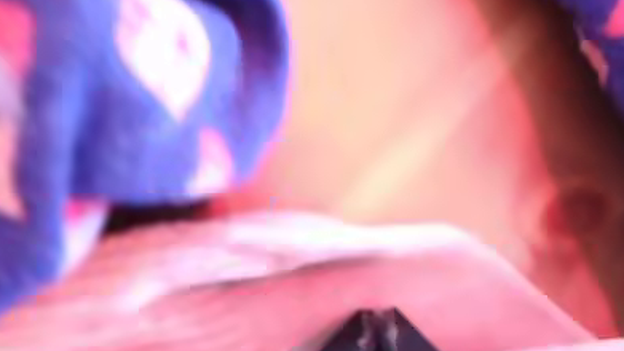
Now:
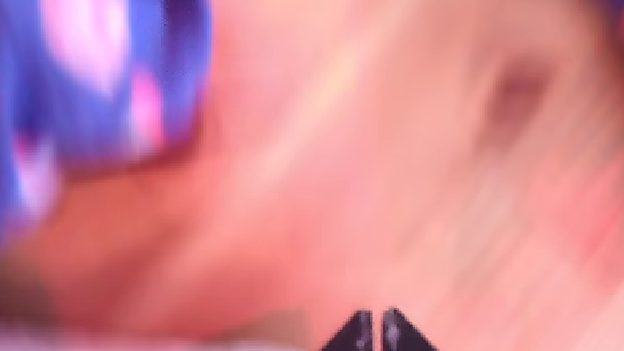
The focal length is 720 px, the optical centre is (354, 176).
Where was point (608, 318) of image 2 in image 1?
out of view
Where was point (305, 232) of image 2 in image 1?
out of view
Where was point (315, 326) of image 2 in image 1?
out of view
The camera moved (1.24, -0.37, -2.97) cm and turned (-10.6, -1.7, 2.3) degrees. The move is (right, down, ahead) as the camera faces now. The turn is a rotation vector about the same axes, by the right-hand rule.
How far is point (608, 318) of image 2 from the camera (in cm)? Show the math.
Match in image 1: out of view, so can't triangulate
Depth: about 18.9 cm
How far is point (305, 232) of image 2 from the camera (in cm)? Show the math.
Match in image 1: out of view, so can't triangulate
Depth: about 16.5 cm
